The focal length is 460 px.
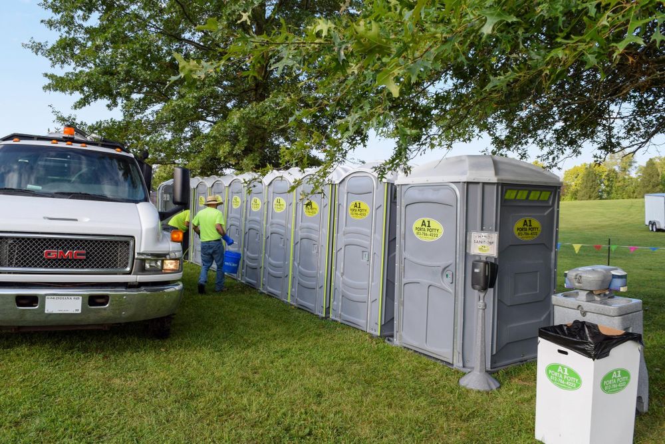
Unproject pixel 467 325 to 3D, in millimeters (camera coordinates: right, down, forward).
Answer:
(1406, 1076, 4809)

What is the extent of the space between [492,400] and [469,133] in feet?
11.0

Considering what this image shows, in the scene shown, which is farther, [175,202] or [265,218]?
[265,218]

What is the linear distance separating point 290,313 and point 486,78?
4.33 m

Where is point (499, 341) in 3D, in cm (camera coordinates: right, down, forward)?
(176, 125, 486)

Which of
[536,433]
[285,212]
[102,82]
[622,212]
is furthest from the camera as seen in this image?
[622,212]

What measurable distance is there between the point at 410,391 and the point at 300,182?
2.30 m

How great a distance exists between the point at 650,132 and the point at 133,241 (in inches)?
296

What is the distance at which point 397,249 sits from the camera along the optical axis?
556 cm

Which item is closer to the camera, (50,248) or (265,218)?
(50,248)

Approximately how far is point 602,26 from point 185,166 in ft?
43.5

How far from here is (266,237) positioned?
8.70 m

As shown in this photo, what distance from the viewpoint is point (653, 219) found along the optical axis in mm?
31500

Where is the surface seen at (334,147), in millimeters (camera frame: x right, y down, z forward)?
(15, -685, 4238)

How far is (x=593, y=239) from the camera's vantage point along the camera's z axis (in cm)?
2614

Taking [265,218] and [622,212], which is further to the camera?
[622,212]

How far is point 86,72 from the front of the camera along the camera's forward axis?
1344 cm

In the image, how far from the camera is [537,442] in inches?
133

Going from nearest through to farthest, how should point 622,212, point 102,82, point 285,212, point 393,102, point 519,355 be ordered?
1. point 393,102
2. point 519,355
3. point 285,212
4. point 102,82
5. point 622,212

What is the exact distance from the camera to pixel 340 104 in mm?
4336

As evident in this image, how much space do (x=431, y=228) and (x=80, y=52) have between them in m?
14.1

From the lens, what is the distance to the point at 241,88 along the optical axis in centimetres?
1459

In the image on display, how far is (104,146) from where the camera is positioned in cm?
567
